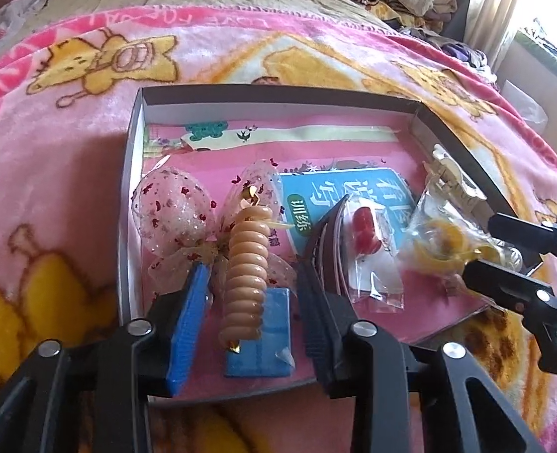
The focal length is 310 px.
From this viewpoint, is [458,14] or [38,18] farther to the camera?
[458,14]

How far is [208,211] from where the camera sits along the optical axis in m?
0.164

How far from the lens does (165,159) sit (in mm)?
218

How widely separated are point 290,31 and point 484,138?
39.0cm

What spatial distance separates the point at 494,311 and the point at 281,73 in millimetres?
350

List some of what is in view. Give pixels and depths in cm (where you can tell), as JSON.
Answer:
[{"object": "spiral hair tie", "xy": [247, 267]}, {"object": "tray", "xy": [276, 95], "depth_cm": 25.9}, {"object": "blue card", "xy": [261, 343], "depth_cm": 12.8}]

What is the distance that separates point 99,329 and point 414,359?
0.485 feet

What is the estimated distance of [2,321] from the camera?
0.116 metres

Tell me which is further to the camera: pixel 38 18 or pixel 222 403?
pixel 38 18

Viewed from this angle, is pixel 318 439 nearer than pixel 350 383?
No

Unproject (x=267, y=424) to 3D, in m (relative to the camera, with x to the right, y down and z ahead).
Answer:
(-0.003, 0.099, 0.130)

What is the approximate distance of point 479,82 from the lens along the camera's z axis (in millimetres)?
518

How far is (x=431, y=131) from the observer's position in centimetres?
30.2

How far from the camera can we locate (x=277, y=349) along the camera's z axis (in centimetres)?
12.8

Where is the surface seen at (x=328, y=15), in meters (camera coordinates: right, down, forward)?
(0.156, -0.583, 0.705)

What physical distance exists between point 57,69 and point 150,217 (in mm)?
316

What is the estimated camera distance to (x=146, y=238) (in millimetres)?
148

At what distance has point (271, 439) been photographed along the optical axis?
0.411ft
